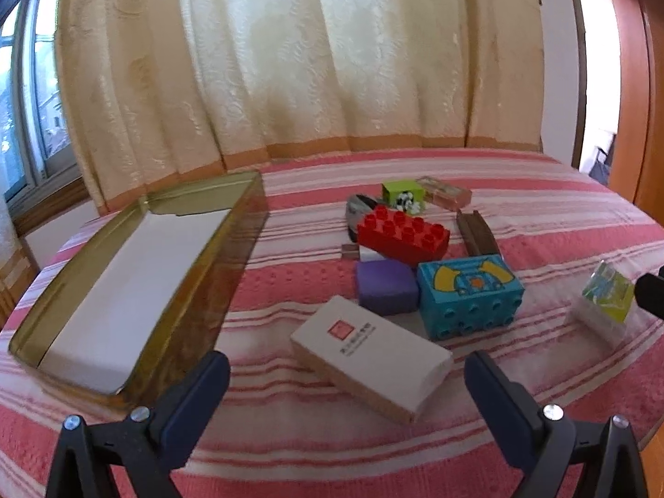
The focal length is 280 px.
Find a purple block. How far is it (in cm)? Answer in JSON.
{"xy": [387, 287], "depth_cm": 18.1}
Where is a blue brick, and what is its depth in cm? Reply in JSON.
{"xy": [472, 296], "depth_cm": 15.1}
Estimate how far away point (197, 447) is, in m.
0.114
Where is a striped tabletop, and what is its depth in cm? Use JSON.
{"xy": [562, 215], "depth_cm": 29.1}
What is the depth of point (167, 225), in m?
0.314
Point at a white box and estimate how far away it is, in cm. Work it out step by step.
Pixel: (370, 356)
Opposite edges: (346, 392), (389, 321)
Span in pixels = √((389 − 346)² + (392 − 321)²) = 83 px
Actual span ≈ 4.3 cm
Distance from the camera = focal length × actual span ÷ span in pixels = 280 × 4.3 ÷ 83 = 14.5 cm
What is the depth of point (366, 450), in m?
0.115
